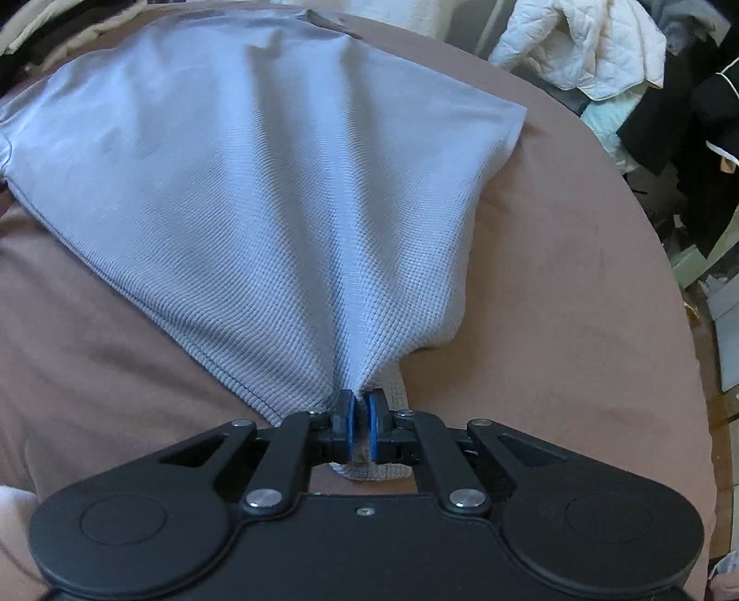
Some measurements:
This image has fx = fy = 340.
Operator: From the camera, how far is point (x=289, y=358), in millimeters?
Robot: Somewhere near 125 millimeters.
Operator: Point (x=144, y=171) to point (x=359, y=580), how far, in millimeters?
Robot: About 214 millimeters apart.
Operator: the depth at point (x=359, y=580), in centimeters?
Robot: It's roughly 3.9 centimeters from the lens.
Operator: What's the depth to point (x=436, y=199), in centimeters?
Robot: Close to 17.6 centimeters.
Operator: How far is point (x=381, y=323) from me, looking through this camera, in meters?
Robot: About 0.129 meters.
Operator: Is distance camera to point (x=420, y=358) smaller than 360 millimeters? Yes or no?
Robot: yes
